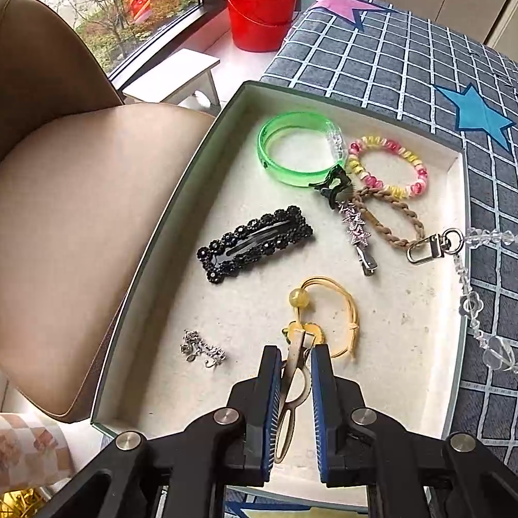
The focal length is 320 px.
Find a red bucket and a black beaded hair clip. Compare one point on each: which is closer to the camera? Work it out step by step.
Red bucket: at (260, 13), depth ~ 94.1 cm
Black beaded hair clip: at (243, 247), depth ~ 21.7 cm
Comparison: 21.7 < 94.1
Closer to the camera: black beaded hair clip
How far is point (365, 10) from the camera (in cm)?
40.5
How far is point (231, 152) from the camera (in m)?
0.252
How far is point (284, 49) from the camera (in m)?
0.321
